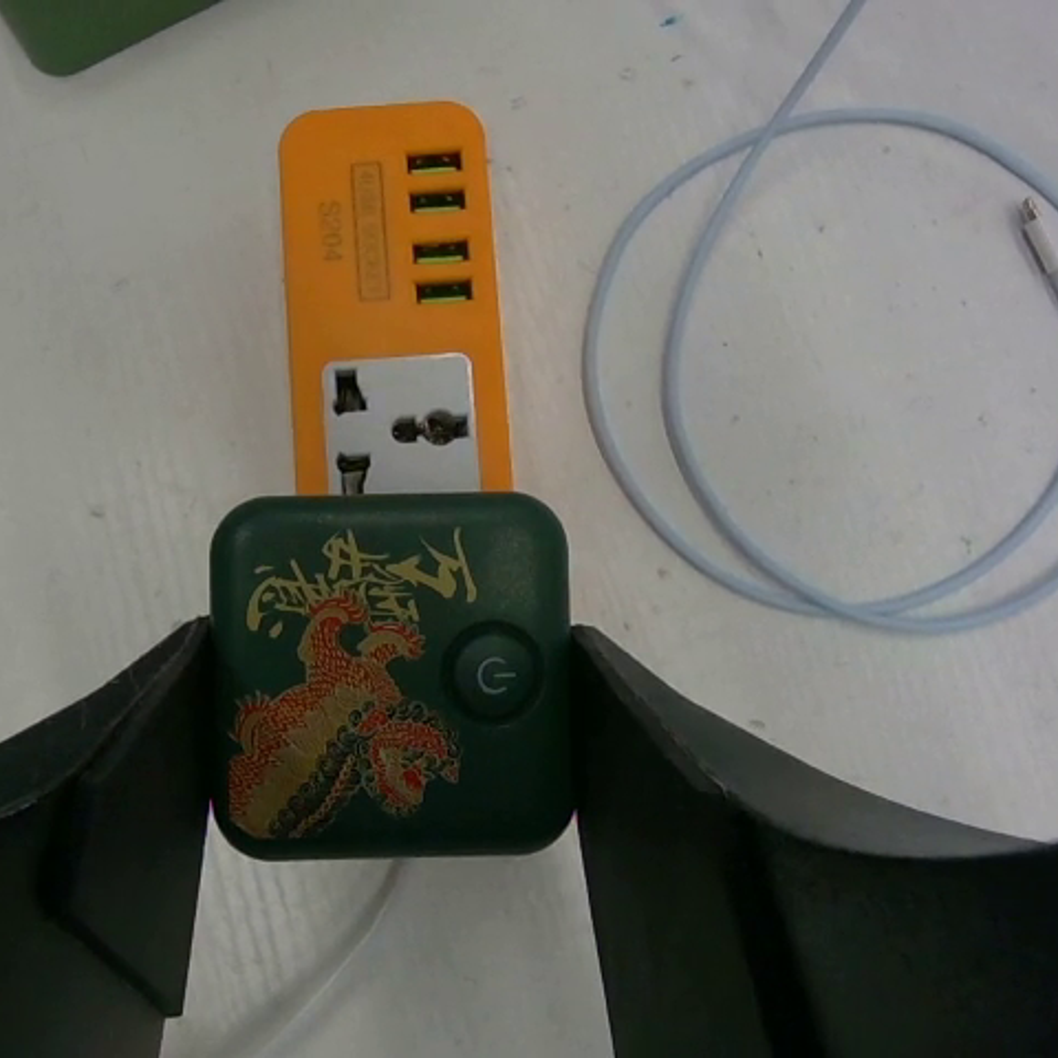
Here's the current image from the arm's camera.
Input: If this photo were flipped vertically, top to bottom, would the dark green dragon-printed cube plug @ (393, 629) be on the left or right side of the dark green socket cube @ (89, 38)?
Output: right
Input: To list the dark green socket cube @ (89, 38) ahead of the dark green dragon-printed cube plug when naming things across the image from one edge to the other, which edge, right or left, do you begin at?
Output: left
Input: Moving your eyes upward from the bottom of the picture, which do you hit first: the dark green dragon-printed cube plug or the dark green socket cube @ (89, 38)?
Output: the dark green dragon-printed cube plug
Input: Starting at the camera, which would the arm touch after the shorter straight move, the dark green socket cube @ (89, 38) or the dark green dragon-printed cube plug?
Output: the dark green dragon-printed cube plug
